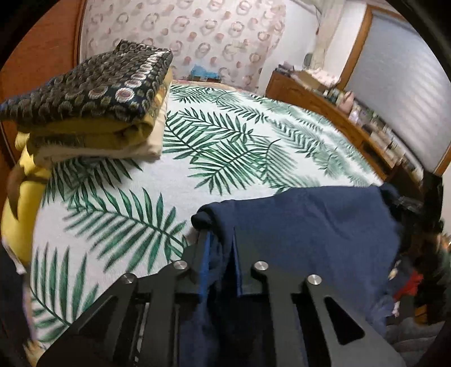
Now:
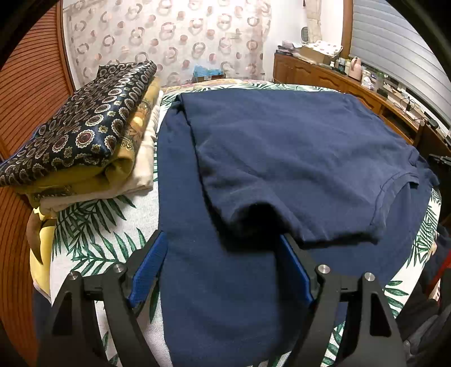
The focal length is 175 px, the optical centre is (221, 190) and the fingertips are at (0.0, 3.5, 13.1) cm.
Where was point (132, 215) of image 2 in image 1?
[138, 177]
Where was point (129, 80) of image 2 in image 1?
[156, 61]
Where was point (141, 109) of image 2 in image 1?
[162, 89]
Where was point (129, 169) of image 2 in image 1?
[147, 135]
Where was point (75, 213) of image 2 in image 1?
[76, 166]
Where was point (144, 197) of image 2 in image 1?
[151, 164]
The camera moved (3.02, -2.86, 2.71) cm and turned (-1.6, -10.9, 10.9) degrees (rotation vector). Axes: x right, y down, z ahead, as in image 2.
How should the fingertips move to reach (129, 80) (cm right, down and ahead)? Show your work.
Match in image 1: (156, 61)
Lens distortion: large, but it has little effect on this depth
Without the rotation = (156, 61) rotated by (1.6, 10.9, -10.9) degrees = (169, 73)
Parallax in x = 169 - 129 = 40 px
Pixels from centre = 169 - 221 = -52 px
Depth = (focal length * move right - pixels from centre * move ahead) / parallax = (175 * 3.02 - (-52) * 2.71) / 40 = (528.5 - (-140.92)) / 40 = 669.42 / 40 = 16.7 cm
Right of the camera ~ -11.6 cm
Down from the camera ~ -14.0 cm
Offset = (right, down, depth) - fingertips = (-11.6, -14.0, 16.7) - (0.0, 3.5, 13.1) = (-11.6, -17.5, 3.6) cm
Would closing now pinch that exact spot? no
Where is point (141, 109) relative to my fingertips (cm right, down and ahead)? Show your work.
Match in image 1: (162, 89)
Lens distortion: large, but it has little effect on this depth
Without the rotation = (162, 89) rotated by (1.6, 10.9, -10.9) degrees = (179, 98)
Parallax in x = 179 - 141 = 38 px
Pixels from centre = 179 - 221 = -42 px
Depth = (focal length * move right - pixels from centre * move ahead) / parallax = (175 * 3.02 - (-42) * 2.71) / 38 = (528.5 - (-113.82)) / 38 = 642.32 / 38 = 16.9 cm
Right of the camera ~ -9.0 cm
Down from the camera ~ -9.3 cm
Offset = (right, down, depth) - fingertips = (-9.0, -9.3, 16.9) - (0.0, 3.5, 13.1) = (-9.0, -12.8, 3.8) cm
Would closing now pinch that exact spot? no
